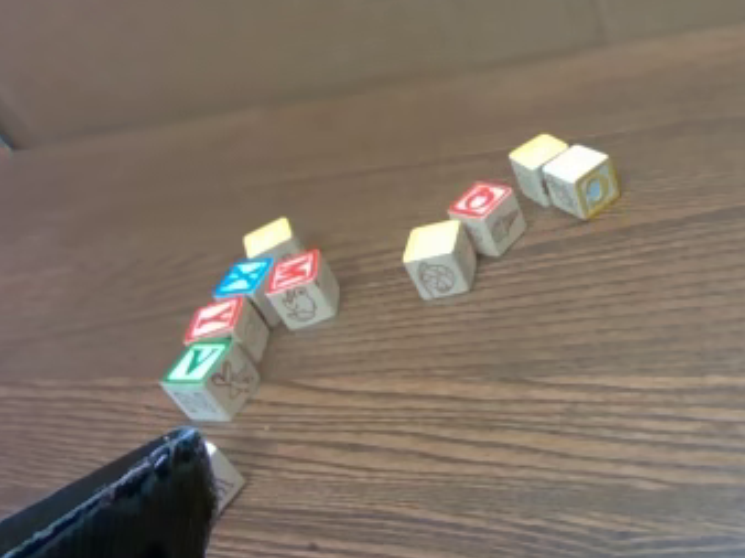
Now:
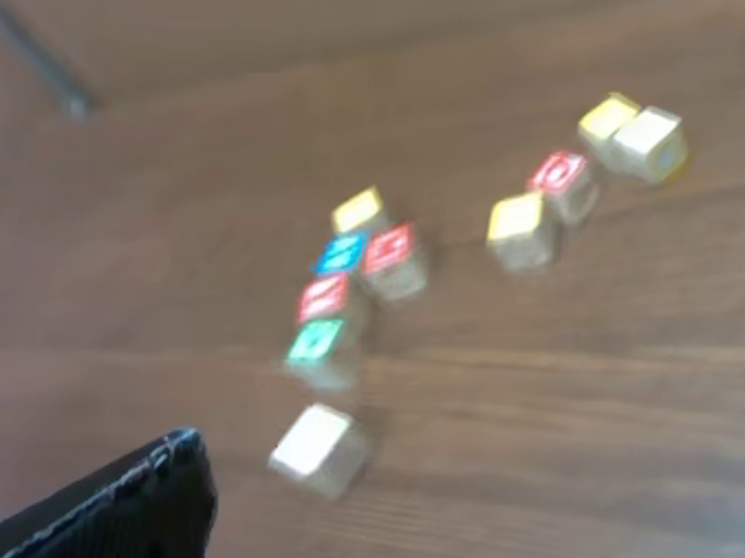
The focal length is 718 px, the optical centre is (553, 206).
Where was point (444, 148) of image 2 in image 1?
[372, 185]
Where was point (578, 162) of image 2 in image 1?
[503, 191]
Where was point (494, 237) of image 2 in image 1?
[408, 263]
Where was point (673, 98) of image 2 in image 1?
[607, 139]
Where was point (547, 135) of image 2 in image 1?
[477, 171]
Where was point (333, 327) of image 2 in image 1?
[221, 349]
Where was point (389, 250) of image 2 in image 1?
[295, 273]
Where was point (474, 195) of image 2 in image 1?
[396, 228]
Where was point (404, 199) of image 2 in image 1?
[322, 232]
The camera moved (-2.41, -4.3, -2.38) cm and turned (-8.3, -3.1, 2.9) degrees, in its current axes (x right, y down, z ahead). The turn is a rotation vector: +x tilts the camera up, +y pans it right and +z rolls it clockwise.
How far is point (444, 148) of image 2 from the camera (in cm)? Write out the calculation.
Same point in image 1: (372, 185)
Lens distortion: small
Corrected for the turn = (372, 185) rotated by (8.3, 3.1, -2.9) degrees = (407, 89)
Disparity in y = 89 − 148 = -59 px
Pixels from centre = 89 − 206 = -117 px
Depth = (focal length × move down − pixels from centre × move ahead) / disparity = (718 × (-4.3) − (-117) × (-2.38)) / (-59) = (-3087.4 − 278.46) / (-59) = -3365.86 / (-59) = 57.0 cm
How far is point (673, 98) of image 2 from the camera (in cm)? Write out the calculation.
Same point in image 1: (607, 139)
Lens distortion: small
Corrected for the turn = (607, 139) rotated by (8.3, 3.1, -2.9) degrees = (642, 27)
Disparity in y = 27 − 98 = -71 px
Pixels from centre = 27 − 206 = -179 px
Depth = (focal length × move down − pixels from centre × move ahead) / disparity = (718 × (-4.3) − (-179) × (-2.38)) / (-71) = (-3087.4 − 426.02) / (-71) = -3513.42 / (-71) = 49.5 cm
